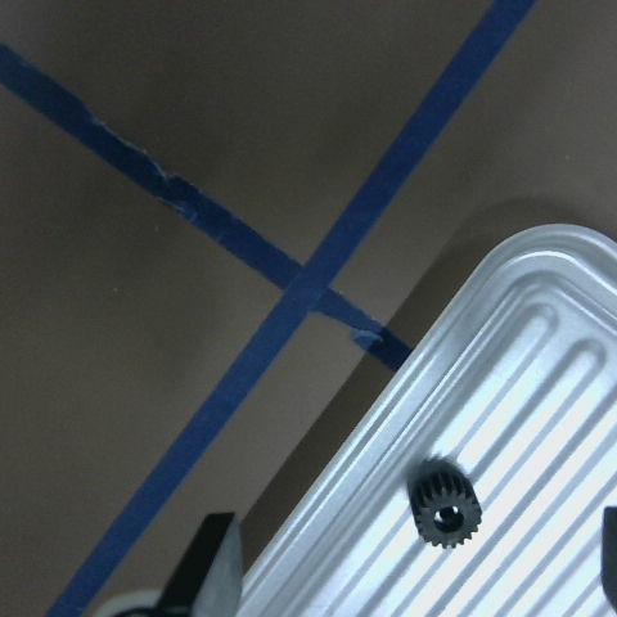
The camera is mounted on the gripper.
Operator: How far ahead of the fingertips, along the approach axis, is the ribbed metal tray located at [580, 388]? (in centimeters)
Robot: ~3.6 cm
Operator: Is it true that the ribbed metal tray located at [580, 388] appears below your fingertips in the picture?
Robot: no
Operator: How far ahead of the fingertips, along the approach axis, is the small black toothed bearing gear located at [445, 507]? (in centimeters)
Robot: ~2.2 cm
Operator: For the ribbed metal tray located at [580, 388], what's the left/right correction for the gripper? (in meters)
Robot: 0.055 m to the right
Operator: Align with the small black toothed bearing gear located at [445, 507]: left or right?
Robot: right
